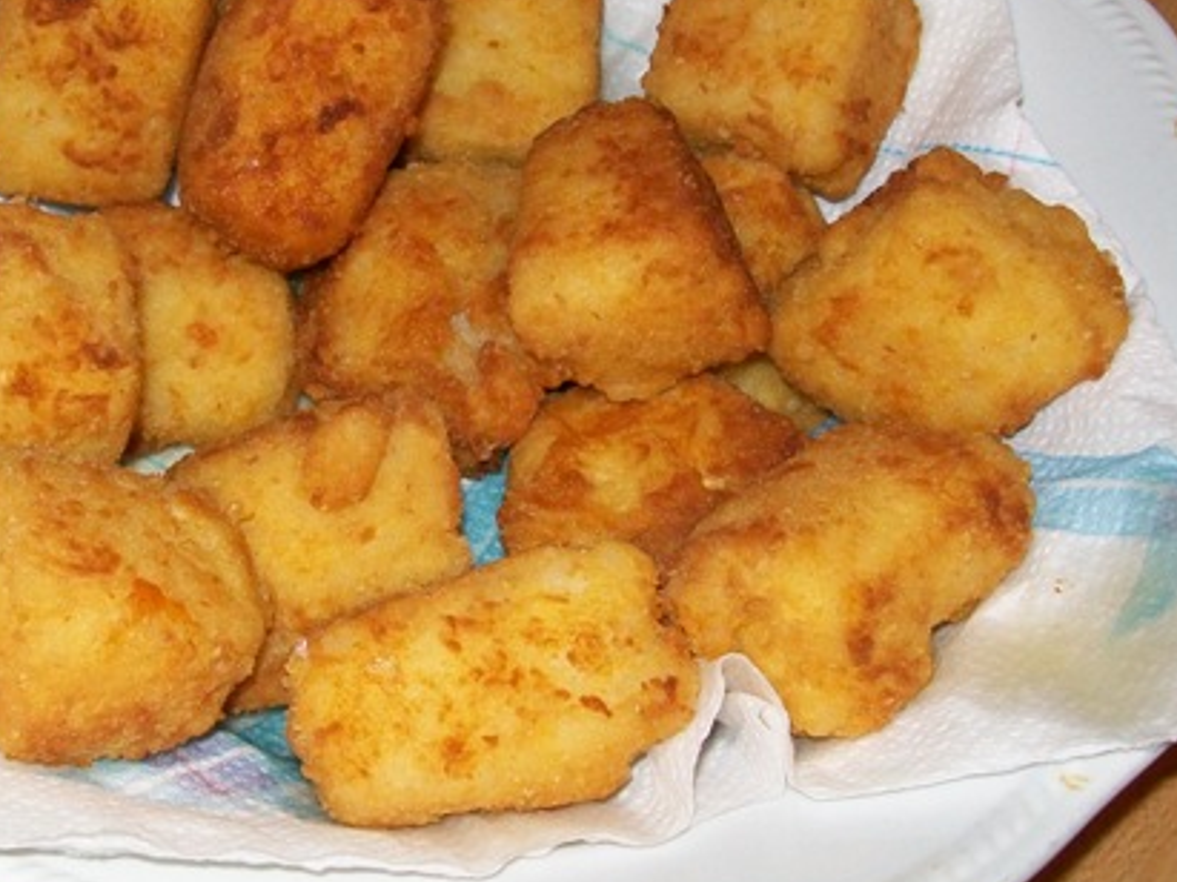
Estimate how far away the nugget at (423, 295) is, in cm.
32.0
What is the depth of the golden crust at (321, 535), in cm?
29.6
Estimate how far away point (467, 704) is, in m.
0.266
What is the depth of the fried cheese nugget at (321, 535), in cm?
29.6
